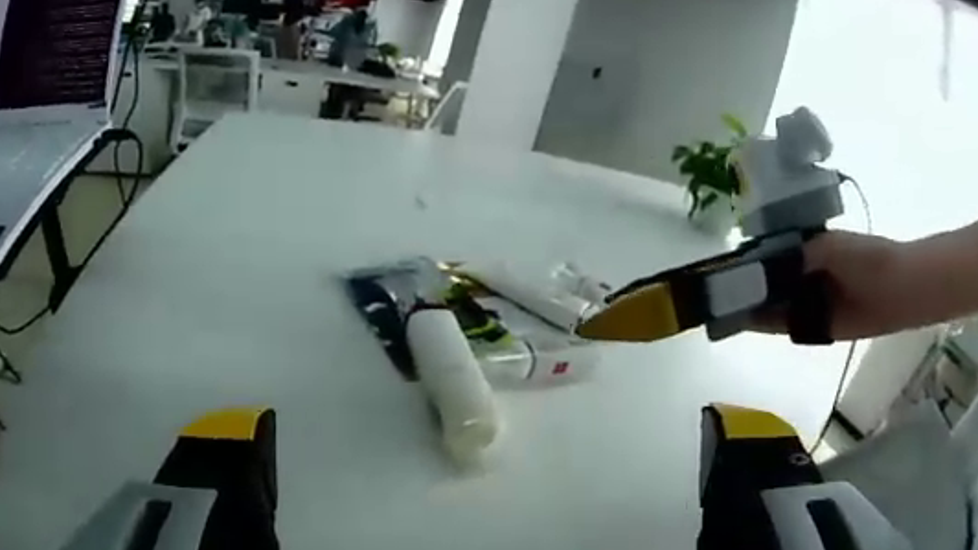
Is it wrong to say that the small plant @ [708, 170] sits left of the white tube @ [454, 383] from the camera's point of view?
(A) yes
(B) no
(A)
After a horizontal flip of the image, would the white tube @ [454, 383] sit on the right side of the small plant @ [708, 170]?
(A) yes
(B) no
(A)
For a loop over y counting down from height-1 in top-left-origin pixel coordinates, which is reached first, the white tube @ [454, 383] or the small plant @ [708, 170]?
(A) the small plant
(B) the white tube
(B)
